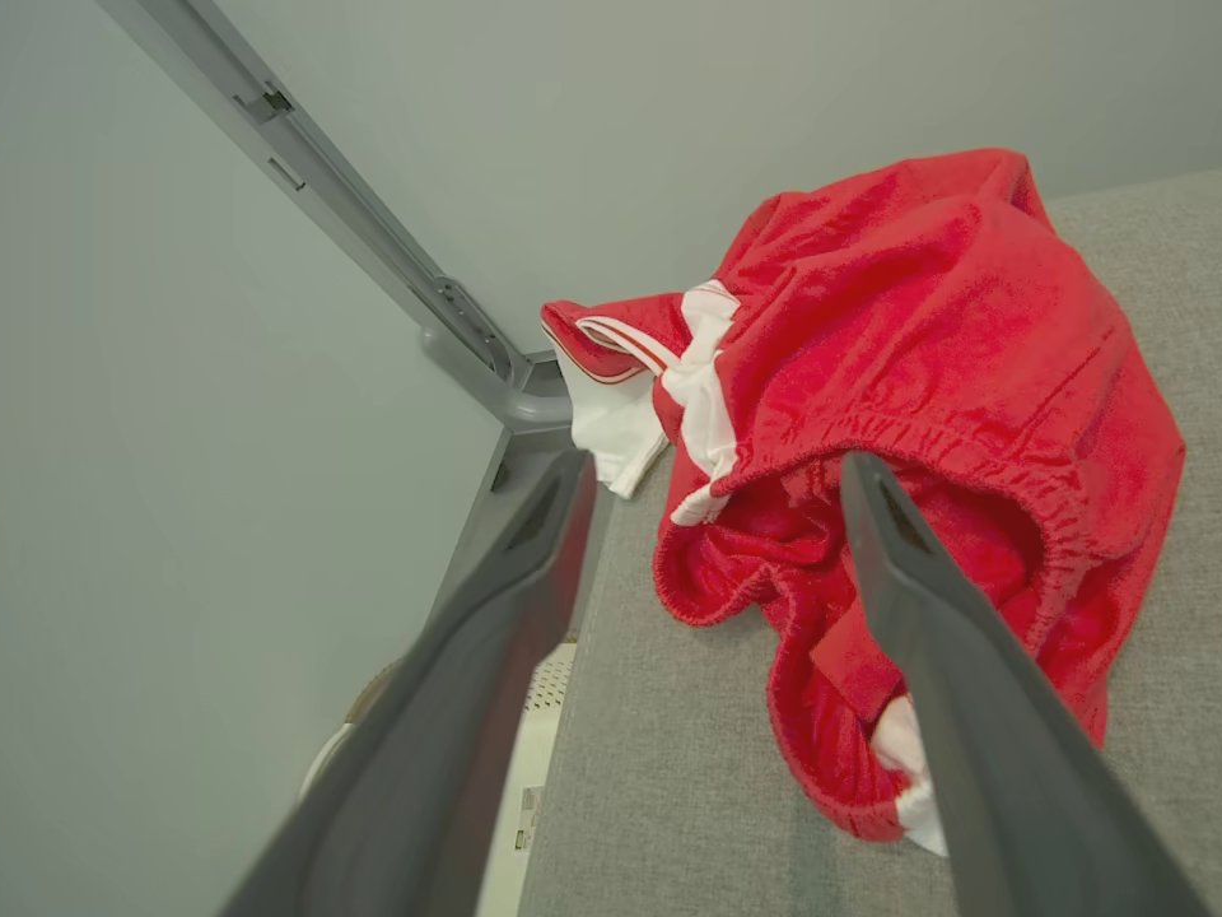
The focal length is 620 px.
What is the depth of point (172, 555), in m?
0.476
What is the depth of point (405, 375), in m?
0.699
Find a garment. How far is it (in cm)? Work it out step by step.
Position in the image: (942, 331)
Opposite edges: (676, 618), (1146, 366)
Size in the image = √((1146 − 676)² + (618 − 366)²) = 533 px
True size ≈ 18.2 cm
Depth = focal length × true size ÷ size in the image = 620 × 18.2 ÷ 533 = 21.2 cm
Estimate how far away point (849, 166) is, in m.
0.604
